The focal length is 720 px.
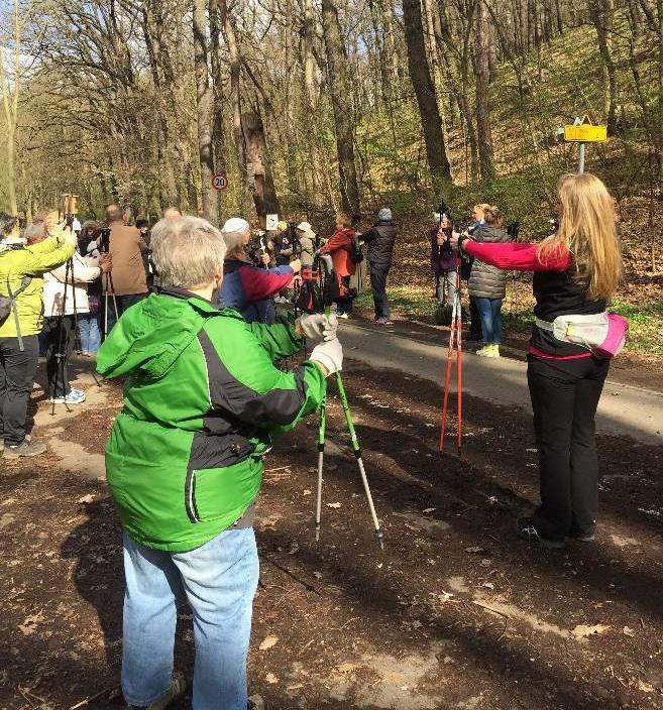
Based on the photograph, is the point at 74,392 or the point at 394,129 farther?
the point at 394,129

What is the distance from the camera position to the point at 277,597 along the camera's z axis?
4055mm

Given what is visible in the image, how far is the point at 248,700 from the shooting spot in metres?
3.14

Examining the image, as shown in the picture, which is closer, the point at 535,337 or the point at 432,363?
the point at 535,337

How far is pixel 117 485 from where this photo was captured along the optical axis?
8.68 feet

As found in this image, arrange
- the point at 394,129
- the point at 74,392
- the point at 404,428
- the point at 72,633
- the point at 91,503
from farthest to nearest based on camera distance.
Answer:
1. the point at 394,129
2. the point at 74,392
3. the point at 404,428
4. the point at 91,503
5. the point at 72,633

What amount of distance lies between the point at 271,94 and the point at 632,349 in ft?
85.7

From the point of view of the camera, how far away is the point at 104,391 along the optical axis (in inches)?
352

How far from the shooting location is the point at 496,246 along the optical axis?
4.40 metres

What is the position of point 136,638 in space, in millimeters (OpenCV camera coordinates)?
(-769, 1122, 2832)

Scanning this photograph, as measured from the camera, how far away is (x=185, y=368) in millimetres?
2467

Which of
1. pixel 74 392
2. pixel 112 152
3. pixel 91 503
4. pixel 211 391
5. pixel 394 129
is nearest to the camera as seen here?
pixel 211 391

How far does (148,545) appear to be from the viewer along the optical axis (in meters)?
2.62

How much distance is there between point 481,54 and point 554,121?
2937mm

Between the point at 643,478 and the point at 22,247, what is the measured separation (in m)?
5.67

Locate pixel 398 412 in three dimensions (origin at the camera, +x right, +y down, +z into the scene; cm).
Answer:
(70, 61, 751)

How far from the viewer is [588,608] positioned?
3.84 m

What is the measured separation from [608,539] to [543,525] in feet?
1.57

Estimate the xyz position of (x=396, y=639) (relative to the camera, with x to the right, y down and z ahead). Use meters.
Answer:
(0.33, 1.44, 3.61)

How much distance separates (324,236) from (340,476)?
20817 millimetres

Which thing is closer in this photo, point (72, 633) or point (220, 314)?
point (220, 314)

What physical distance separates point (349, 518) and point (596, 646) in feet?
6.16

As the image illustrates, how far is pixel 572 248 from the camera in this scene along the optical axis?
405 cm
